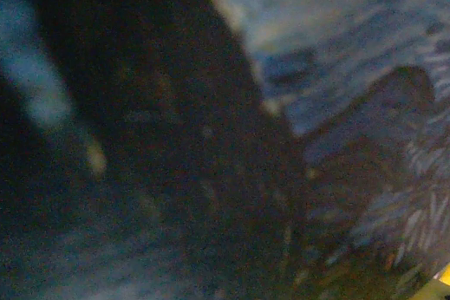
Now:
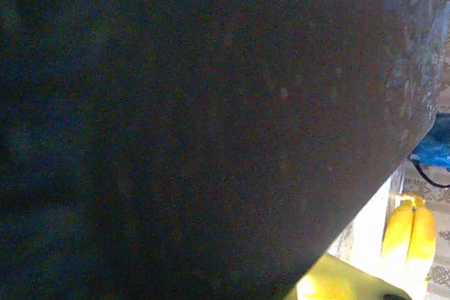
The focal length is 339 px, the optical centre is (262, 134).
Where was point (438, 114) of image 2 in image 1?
out of view
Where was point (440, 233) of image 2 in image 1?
out of view
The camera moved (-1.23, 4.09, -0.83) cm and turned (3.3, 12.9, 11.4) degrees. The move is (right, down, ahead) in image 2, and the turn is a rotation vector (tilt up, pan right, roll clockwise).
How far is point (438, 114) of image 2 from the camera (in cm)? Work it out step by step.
Same point in image 1: out of view, so can't triangulate
Estimated depth: about 53.7 cm
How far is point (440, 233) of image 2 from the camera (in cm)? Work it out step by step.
Same point in image 1: out of view, so can't triangulate
Estimated depth: about 58.6 cm
